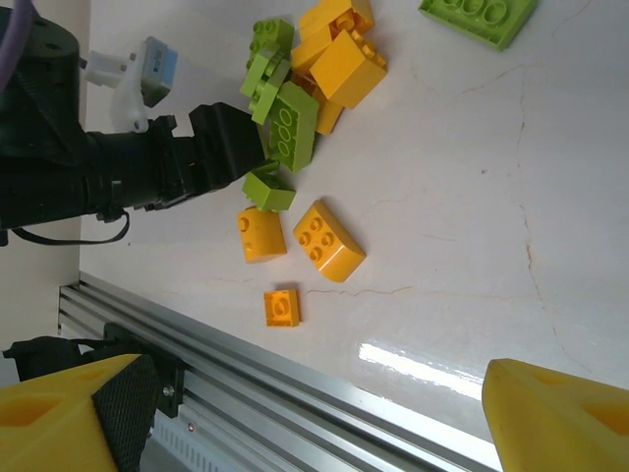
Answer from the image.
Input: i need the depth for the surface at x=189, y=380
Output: 44.7 centimetres
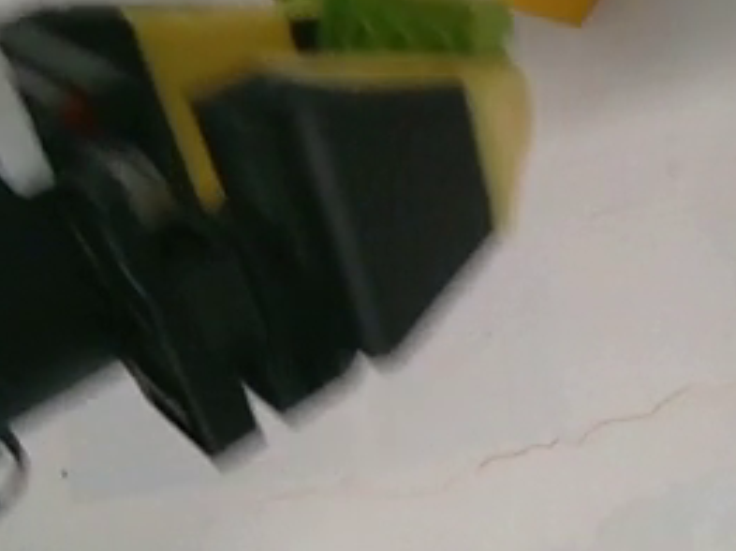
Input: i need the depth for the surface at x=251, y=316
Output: 20.6 centimetres
